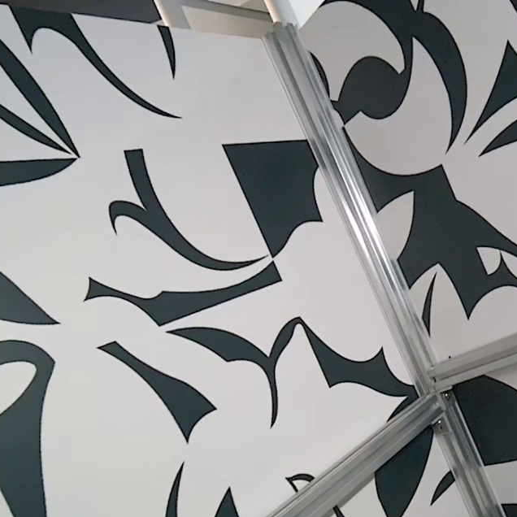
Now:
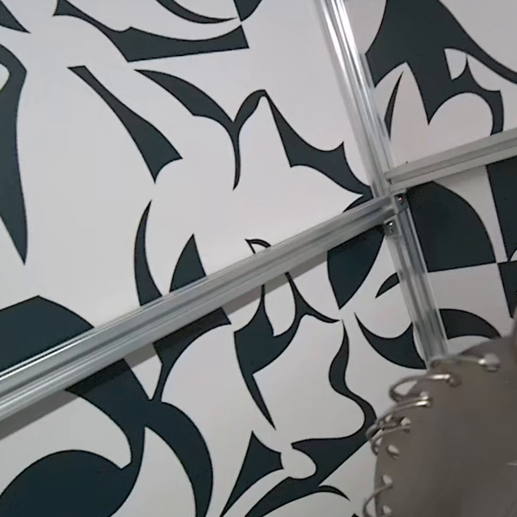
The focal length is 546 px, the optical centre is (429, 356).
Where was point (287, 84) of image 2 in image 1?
[321, 305]
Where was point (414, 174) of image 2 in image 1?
[460, 370]
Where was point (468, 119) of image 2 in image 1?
[510, 311]
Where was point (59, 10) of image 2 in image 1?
[91, 293]
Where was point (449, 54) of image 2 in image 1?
[482, 251]
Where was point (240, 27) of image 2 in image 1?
[271, 263]
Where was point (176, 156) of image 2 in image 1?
[210, 408]
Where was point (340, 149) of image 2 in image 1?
[379, 355]
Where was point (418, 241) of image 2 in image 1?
[470, 434]
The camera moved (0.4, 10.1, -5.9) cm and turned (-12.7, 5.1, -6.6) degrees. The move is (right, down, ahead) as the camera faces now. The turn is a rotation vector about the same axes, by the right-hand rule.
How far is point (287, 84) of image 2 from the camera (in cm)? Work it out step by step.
Match in image 1: (321, 305)
Lens distortion: small, but non-square pixels can throw off triangulation
Depth by eye ~ 70.7 cm
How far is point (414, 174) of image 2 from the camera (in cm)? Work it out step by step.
Match in image 1: (460, 370)
Lens distortion: small, but non-square pixels can throw off triangulation
Depth by eye ~ 79.4 cm
